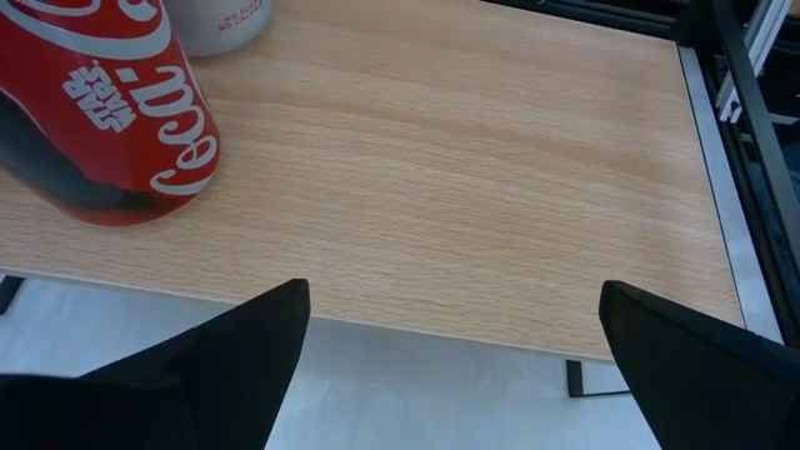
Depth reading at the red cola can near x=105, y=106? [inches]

4.0

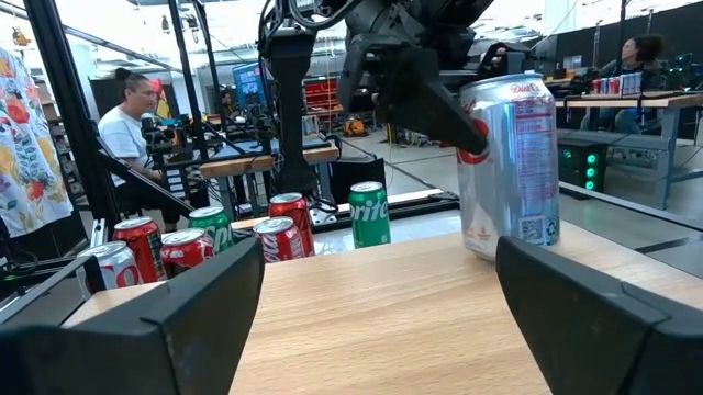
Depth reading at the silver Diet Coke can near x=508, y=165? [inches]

8.9

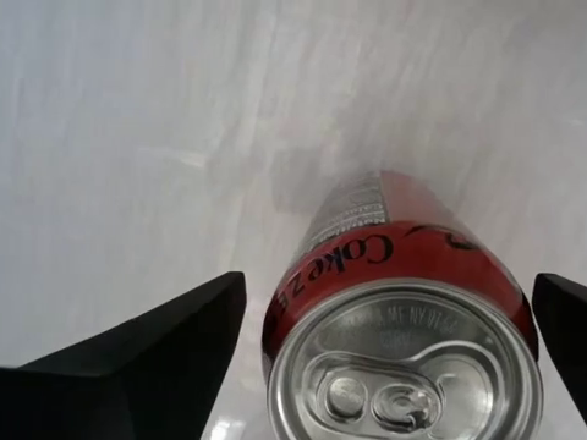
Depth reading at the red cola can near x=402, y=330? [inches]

3.2

